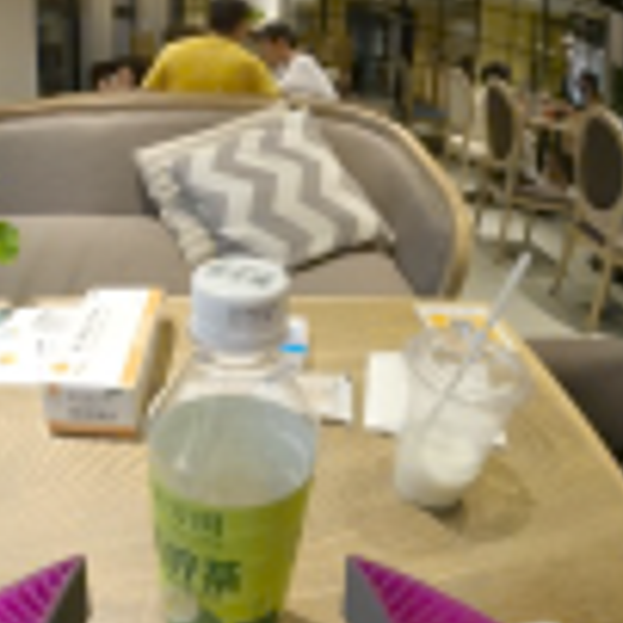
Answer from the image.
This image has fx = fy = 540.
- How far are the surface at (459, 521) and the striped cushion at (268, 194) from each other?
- Somewhere around 0.98 m.
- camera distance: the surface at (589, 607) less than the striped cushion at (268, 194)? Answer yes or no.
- yes
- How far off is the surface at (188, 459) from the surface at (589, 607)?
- About 0.31 m, straight-line.
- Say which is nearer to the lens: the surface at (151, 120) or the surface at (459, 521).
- Going with the surface at (459, 521).
